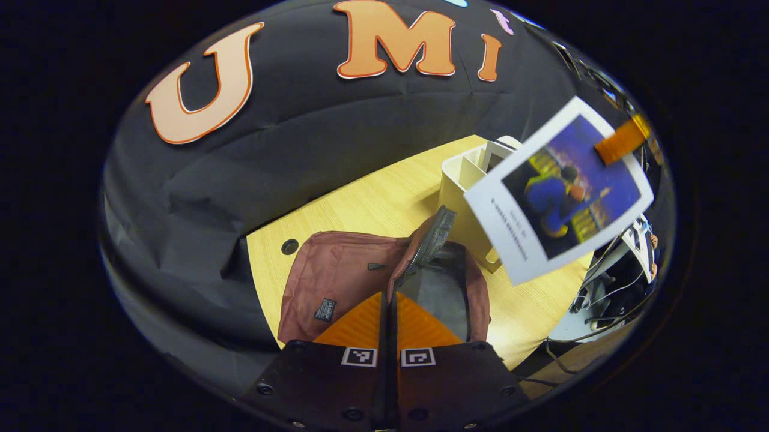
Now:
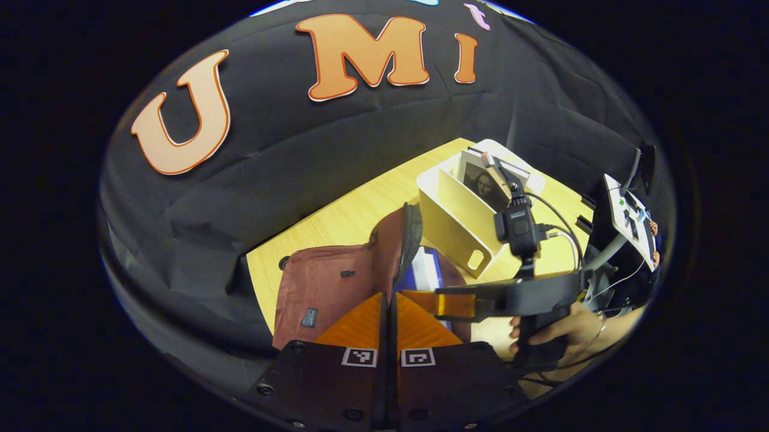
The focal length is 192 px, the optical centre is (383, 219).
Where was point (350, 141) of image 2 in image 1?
[371, 124]
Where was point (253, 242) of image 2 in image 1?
[255, 223]
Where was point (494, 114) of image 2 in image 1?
[510, 114]
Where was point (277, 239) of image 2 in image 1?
[281, 221]
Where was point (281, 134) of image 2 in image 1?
[302, 107]
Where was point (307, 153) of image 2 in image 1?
[326, 131]
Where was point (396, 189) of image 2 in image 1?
[411, 178]
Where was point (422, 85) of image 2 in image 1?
[447, 77]
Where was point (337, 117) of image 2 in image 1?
[362, 97]
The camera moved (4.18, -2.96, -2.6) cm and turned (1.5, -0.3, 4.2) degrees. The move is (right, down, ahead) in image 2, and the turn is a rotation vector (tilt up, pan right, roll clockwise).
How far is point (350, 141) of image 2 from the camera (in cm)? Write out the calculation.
Match in image 1: (371, 124)
Lens distortion: too large to triangulate
Depth ≈ 50.0 cm
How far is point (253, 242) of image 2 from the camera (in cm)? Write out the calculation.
Match in image 1: (255, 223)
Lens distortion: too large to triangulate
Depth ≈ 53.5 cm
